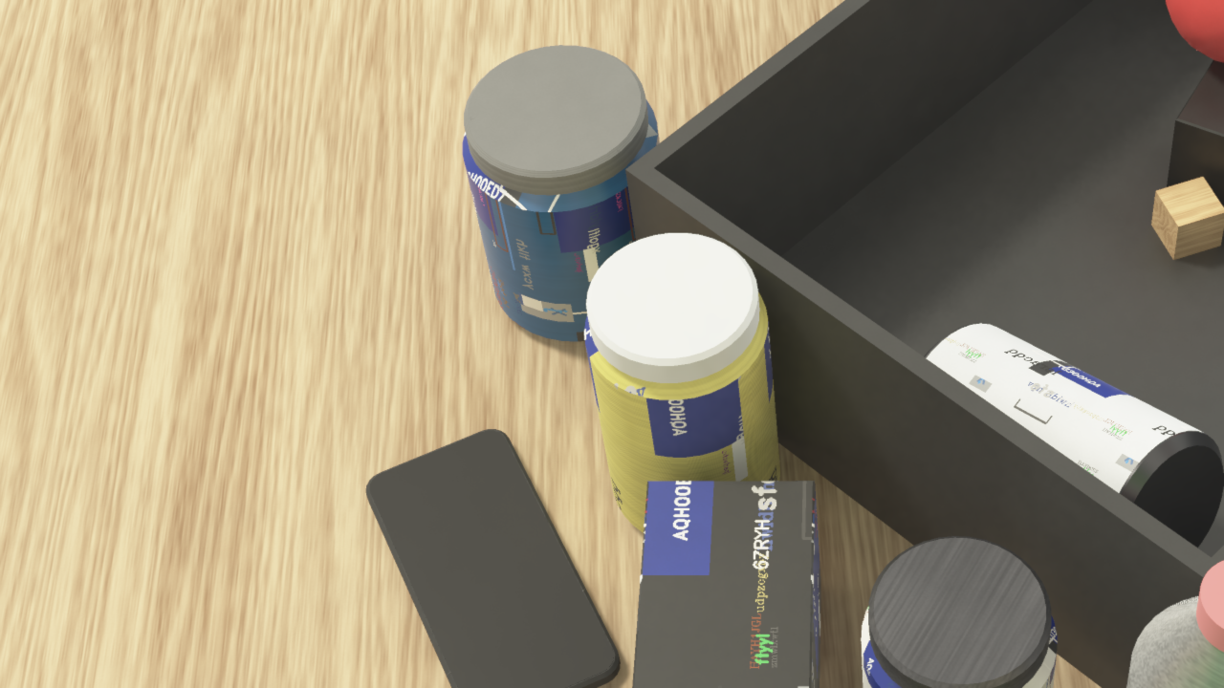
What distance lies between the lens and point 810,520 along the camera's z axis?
0.855 meters

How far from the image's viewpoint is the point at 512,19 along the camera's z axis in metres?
1.161

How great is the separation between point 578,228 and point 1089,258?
24.3 cm

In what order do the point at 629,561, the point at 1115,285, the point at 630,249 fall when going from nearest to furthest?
the point at 630,249
the point at 629,561
the point at 1115,285

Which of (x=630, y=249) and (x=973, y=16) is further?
(x=973, y=16)

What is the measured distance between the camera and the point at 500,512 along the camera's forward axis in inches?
37.64

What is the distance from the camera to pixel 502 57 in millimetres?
1144

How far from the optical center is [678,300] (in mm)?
861

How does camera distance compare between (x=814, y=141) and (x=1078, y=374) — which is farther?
(x=814, y=141)

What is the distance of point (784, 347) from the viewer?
0.910 metres

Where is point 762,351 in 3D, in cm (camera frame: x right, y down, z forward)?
(5.9, 0.3, 86.9)

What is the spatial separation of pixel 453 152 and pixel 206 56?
0.160 metres

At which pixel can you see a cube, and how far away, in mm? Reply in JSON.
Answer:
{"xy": [1188, 218], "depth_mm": 994}

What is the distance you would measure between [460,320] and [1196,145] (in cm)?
34.7

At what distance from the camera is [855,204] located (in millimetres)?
1051

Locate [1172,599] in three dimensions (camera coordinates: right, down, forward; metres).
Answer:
(0.202, 0.092, 0.796)

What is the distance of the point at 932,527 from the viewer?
0.909 metres

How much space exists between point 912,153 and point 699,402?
263 millimetres

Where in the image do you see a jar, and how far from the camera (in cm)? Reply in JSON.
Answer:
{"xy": [680, 367], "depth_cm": 84.5}
